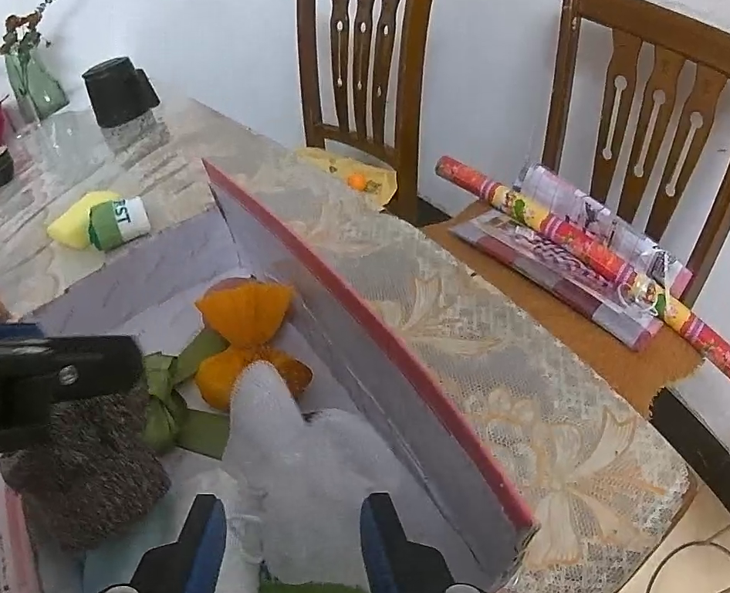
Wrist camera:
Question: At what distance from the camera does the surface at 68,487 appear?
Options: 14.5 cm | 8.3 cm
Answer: 14.5 cm

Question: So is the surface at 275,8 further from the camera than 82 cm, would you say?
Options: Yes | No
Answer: Yes

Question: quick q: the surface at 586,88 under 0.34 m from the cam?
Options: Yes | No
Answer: No

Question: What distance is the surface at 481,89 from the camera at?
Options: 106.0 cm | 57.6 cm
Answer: 106.0 cm

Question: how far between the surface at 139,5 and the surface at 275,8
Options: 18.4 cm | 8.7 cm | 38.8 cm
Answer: 38.8 cm

